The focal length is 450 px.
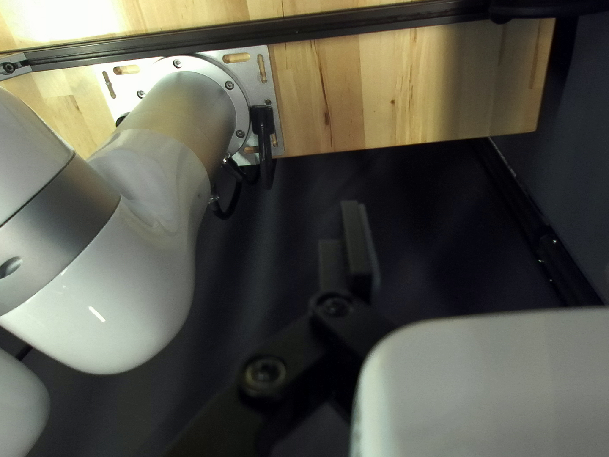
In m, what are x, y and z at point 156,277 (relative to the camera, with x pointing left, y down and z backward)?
(0.088, 0.029, -0.268)

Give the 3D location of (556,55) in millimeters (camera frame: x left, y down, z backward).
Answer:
(-312, -215, -552)

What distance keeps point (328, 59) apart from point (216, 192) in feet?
0.68

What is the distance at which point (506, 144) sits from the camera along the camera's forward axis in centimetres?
78.6

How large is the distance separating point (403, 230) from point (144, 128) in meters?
0.49

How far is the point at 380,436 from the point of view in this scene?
0.06 metres

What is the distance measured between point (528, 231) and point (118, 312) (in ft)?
1.99

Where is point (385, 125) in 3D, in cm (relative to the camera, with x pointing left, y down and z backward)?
(-9.3, -11.7, -50.8)

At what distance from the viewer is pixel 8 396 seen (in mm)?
242

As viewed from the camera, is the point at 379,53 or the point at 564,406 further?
the point at 379,53

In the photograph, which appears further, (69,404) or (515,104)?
(69,404)

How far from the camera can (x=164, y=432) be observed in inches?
21.30

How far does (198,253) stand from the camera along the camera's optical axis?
765 mm

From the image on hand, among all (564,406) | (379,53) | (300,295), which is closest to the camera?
(564,406)

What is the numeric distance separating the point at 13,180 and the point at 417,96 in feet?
1.29

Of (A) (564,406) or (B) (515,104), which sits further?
(B) (515,104)

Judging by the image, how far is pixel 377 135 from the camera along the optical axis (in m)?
0.52

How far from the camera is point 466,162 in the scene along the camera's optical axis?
852 millimetres

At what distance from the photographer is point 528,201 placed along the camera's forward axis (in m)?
0.69

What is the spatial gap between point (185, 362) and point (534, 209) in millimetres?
554

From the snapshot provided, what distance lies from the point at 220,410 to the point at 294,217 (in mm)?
716

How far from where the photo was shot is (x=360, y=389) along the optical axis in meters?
0.07

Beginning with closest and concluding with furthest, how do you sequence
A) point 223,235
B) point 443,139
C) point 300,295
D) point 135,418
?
point 443,139, point 135,418, point 300,295, point 223,235
